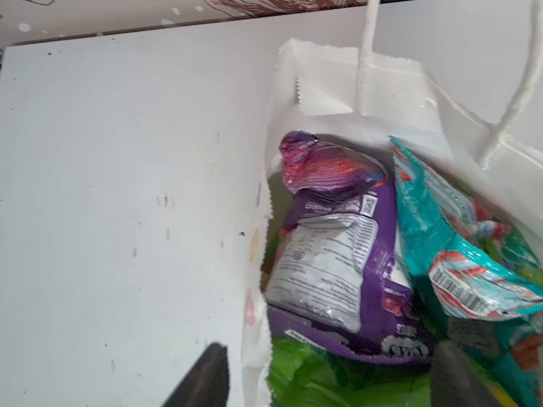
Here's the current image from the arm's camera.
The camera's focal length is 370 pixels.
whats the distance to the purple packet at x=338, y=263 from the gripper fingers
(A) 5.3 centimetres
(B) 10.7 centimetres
(B) 10.7 centimetres
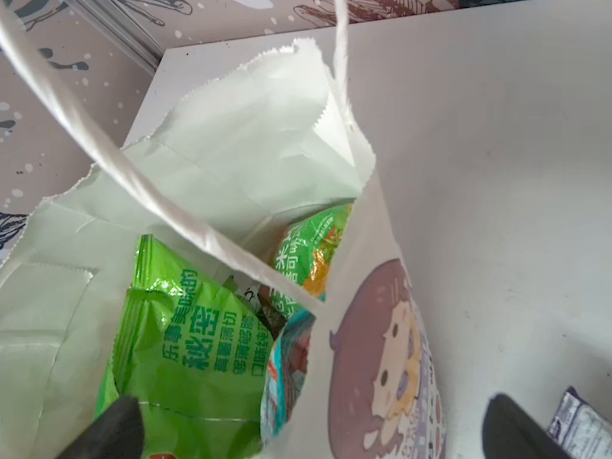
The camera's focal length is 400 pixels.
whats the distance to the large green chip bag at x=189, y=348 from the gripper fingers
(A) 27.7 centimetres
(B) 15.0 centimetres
(B) 15.0 centimetres
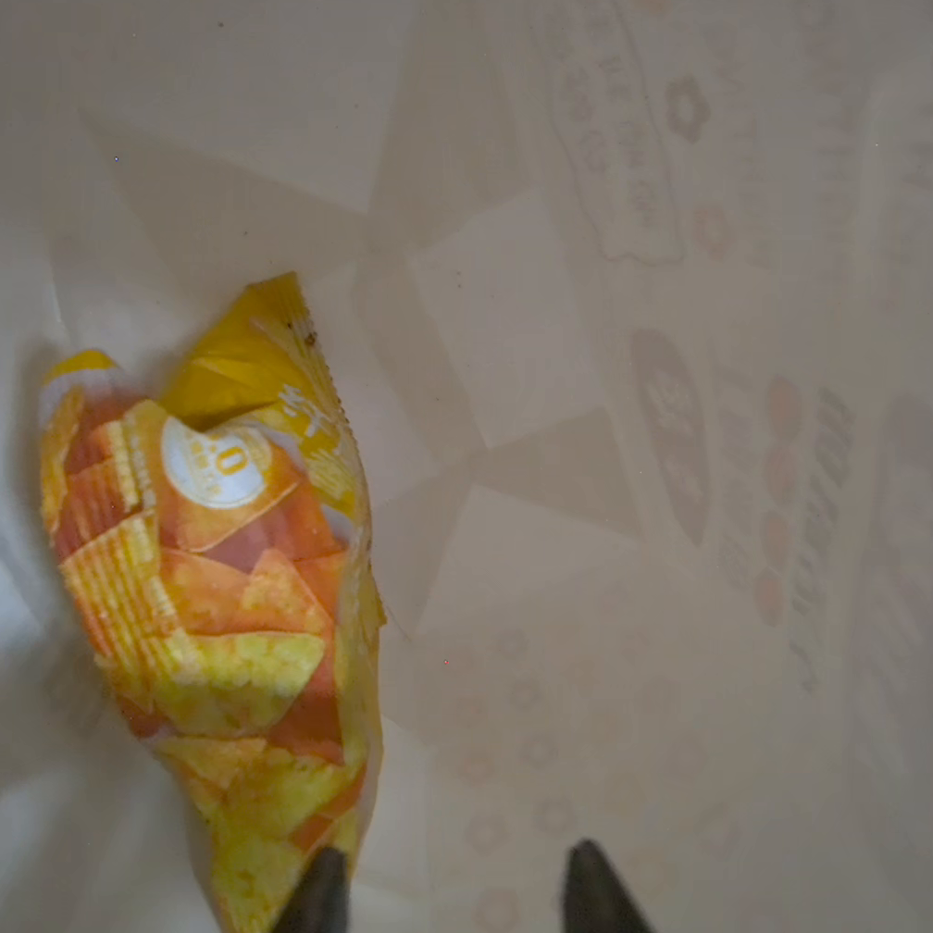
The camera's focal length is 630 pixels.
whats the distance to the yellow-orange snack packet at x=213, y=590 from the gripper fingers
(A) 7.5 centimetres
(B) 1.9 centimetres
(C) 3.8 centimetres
(A) 7.5 centimetres
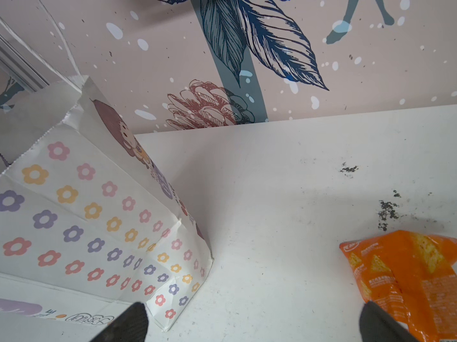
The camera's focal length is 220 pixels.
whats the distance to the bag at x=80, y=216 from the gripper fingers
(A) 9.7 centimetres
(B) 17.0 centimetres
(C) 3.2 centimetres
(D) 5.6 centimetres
(B) 17.0 centimetres
